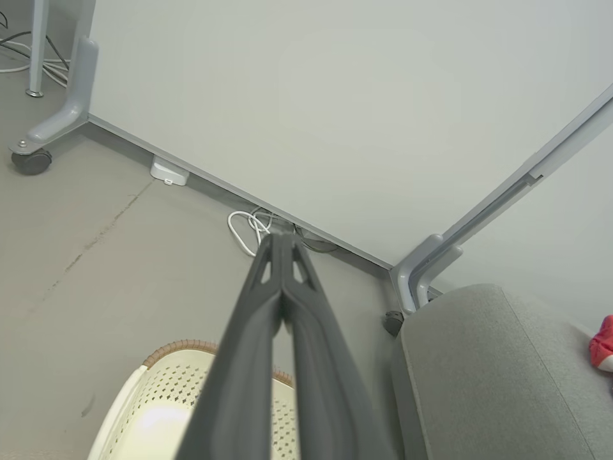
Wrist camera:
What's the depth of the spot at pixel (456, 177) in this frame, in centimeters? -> Close to 77.5 cm.
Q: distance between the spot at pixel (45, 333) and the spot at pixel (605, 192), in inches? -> Around 47.2 in.
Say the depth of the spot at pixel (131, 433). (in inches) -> It's roughly 16.0 in from the lens.
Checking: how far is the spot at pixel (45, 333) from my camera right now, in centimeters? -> It's about 43.4 cm away.
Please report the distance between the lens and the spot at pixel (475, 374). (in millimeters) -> Around 511 mm.
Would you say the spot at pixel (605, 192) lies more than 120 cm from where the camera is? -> Nope
